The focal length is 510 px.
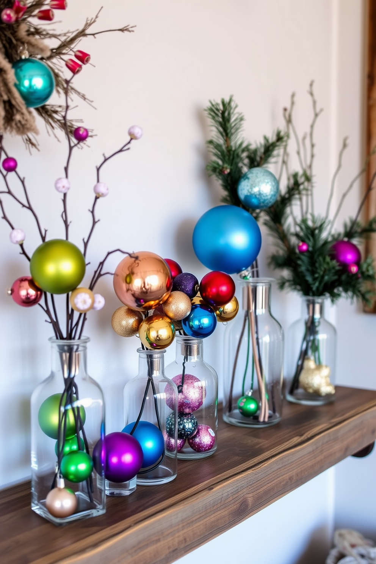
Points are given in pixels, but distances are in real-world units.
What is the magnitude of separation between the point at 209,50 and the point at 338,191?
26.8 inches

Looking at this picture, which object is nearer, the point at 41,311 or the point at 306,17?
the point at 41,311

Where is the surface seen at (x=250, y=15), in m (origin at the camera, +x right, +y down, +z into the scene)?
(0.15, -0.62, 1.20)

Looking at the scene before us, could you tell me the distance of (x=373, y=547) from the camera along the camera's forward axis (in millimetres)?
1394

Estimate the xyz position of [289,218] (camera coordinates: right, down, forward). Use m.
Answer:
(0.28, -0.17, 1.39)

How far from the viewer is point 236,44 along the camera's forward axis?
1.16 metres

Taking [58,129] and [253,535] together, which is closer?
[58,129]

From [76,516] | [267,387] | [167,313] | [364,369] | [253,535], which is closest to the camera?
[76,516]

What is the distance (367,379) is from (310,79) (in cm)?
88

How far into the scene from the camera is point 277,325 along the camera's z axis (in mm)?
1062

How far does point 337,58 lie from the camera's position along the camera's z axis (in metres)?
1.55

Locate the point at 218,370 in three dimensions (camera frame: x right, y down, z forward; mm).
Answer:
(66, 193, 1124)

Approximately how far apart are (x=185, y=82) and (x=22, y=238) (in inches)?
21.9

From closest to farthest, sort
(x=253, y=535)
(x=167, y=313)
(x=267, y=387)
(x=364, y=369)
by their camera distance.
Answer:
(x=167, y=313), (x=267, y=387), (x=253, y=535), (x=364, y=369)

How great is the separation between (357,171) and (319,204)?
0.51 ft

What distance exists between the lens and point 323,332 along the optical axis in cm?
124

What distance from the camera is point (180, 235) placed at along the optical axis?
102 cm

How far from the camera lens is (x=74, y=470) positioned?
0.63 m

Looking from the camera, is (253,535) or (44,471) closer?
(44,471)

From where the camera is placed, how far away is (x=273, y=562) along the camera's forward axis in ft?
4.33

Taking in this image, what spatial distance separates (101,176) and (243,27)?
0.58 m

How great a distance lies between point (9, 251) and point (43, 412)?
0.24 metres

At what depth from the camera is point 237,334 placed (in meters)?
1.04
